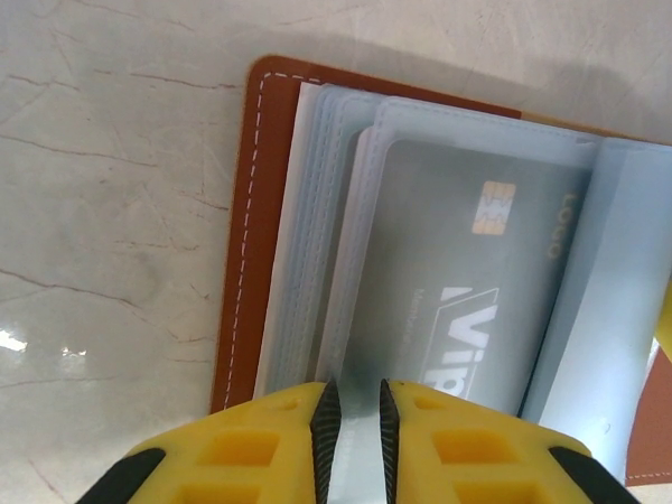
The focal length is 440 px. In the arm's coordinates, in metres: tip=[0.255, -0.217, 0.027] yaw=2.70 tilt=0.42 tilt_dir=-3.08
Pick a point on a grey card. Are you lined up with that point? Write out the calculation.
Grey card: at (470, 290)
Where the gripper would land: (354, 401)
Offset right in the image ≈ 0.026 m
Offset up in the image ≈ 0.021 m
Image right, in the arm's axes = (cos(yaw), sin(yaw)) = (cos(2.70), sin(2.70)) = (-0.904, 0.427)
Image up, in the arm's axes = (-sin(yaw), cos(yaw)) = (-0.427, -0.904)
Move = offset right × image right + offset up × image up = 0.026 × (-0.904, 0.427) + 0.021 × (-0.427, -0.904) = (-0.032, -0.008) m
New position = tip + move = (0.255, -0.217) + (-0.032, -0.008) = (0.223, -0.225) m
Length of the move = √((-0.032)² + (-0.008)²) = 0.033 m
Lined up (within 0.02 m)? 0.033 ≥ 0.02, so no
